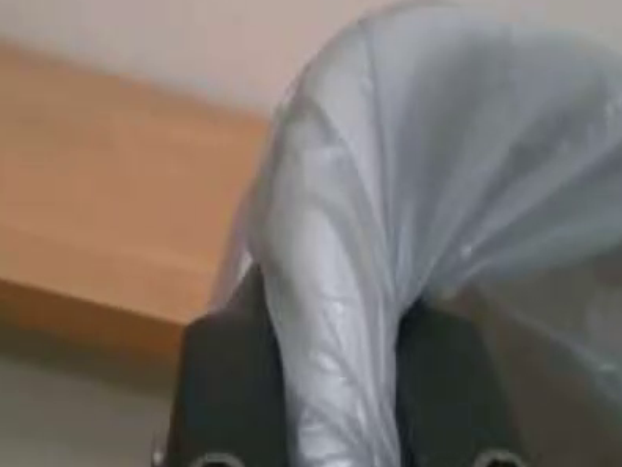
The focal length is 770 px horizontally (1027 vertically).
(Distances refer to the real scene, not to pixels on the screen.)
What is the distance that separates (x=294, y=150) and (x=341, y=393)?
0.114ft

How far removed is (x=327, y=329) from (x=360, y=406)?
10 millimetres

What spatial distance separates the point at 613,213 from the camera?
142 mm

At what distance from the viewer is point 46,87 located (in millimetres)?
496

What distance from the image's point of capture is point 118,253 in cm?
30.9

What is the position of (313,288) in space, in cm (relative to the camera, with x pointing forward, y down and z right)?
(11.6, 0.6, 0.0)

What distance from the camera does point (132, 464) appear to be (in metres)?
0.30

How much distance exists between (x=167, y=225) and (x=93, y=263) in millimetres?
63

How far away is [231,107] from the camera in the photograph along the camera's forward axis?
606 mm

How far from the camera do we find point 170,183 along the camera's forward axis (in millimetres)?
403

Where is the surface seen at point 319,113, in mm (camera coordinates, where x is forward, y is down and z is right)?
(128, -15, 1)

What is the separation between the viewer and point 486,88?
0.13 meters

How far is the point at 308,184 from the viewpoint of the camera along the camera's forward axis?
123 mm

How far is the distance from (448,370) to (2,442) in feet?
0.74

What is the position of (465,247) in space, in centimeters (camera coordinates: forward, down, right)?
(13.6, 0.2, 2.7)

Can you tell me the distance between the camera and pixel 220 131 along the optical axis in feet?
1.72

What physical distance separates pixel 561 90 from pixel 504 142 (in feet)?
0.04
